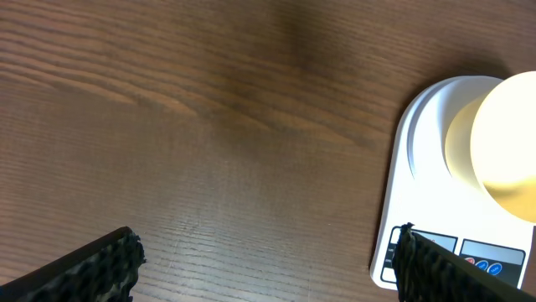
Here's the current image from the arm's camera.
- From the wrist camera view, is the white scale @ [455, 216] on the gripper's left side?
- No.
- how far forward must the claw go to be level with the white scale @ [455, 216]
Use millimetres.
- Approximately 135 millimetres.
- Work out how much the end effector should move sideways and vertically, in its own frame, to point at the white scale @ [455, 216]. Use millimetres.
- Right by 178 millimetres, down by 98 millimetres.
